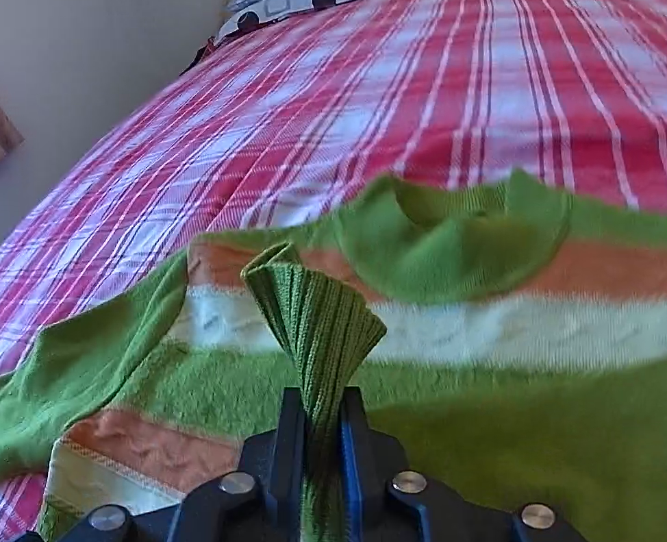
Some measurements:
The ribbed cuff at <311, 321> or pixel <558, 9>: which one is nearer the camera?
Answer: The ribbed cuff at <311, 321>
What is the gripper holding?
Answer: It is holding a ribbed green piece of knitted fabric.
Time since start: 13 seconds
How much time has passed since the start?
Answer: 13 seconds have passed since the start.
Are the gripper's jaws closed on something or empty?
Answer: The jaws are closed on something.
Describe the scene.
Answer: A green sweater with orange and white stripes lies on a bed with a red and white plaid cover. A dark gripper in the foreground pinches a ribbed green part of the knitwear. A plain pale wall is visible at the upper left.
